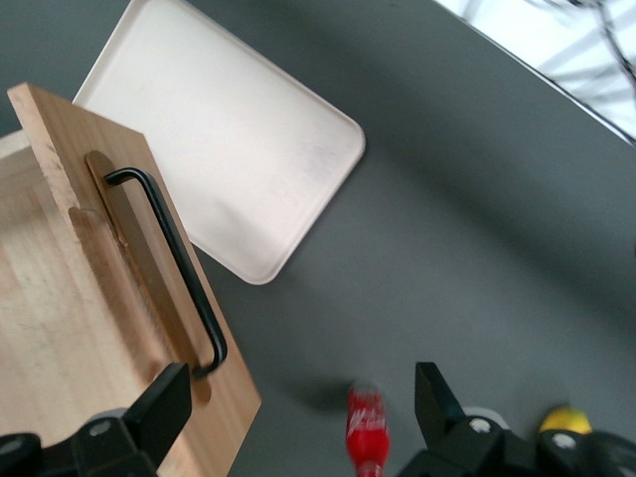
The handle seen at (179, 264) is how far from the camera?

0.253 meters

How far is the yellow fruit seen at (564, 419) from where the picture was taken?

0.519 meters

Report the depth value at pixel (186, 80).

0.541 meters

